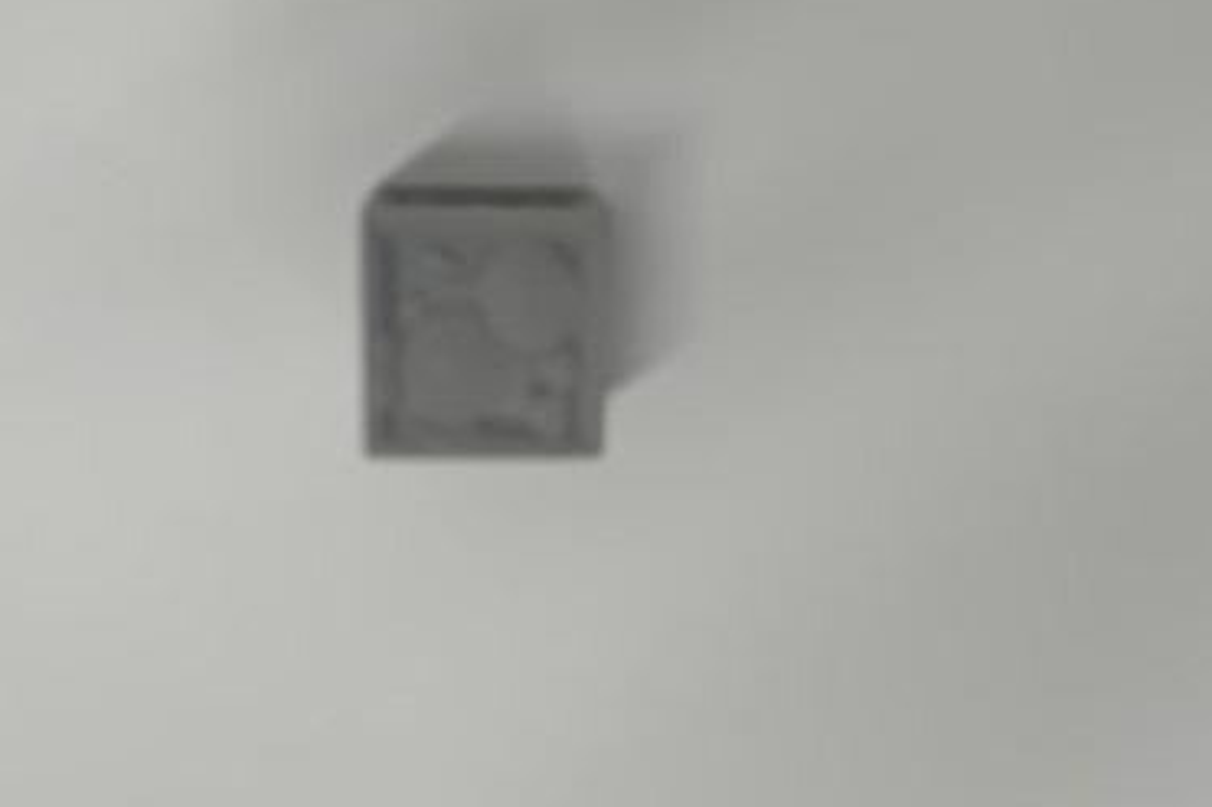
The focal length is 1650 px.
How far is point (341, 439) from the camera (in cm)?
41.8
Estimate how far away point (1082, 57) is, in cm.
38.9
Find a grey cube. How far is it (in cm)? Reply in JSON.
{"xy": [481, 276], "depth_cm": 35.5}
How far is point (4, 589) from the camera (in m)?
0.430
